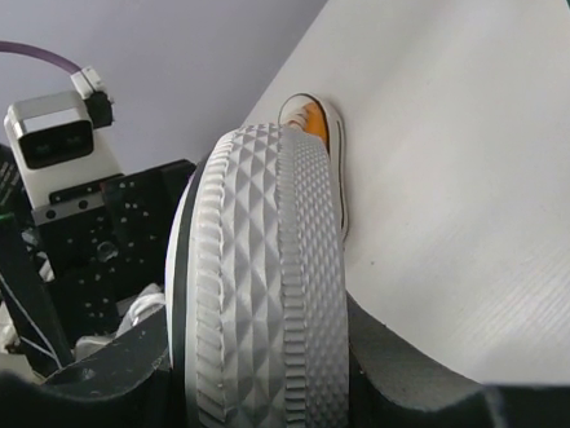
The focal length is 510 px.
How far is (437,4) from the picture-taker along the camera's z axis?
56.9cm

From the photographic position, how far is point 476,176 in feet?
1.398

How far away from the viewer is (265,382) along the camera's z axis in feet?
0.240

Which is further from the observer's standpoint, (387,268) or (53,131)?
(387,268)

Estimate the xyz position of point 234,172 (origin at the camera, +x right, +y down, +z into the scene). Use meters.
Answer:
(-0.009, -0.007, 0.087)

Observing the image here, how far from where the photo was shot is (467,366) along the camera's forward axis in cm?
36.3

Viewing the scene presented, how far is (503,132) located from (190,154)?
628mm

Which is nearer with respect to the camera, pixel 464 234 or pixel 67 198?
pixel 67 198

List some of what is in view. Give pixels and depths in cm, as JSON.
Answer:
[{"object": "diamond-ribbed rubber sole", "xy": [265, 320], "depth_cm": 7.4}]

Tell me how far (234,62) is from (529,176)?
23.82 inches

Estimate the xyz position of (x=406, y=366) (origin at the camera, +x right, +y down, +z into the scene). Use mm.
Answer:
(19, 24, 79)

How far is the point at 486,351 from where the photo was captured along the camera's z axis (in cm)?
35.6

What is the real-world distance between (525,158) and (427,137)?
0.371ft

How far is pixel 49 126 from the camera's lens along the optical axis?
0.908ft

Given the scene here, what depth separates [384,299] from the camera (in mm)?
451

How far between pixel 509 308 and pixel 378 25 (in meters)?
0.431

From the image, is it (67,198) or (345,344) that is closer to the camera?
(345,344)

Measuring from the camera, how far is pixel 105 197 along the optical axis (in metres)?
0.308
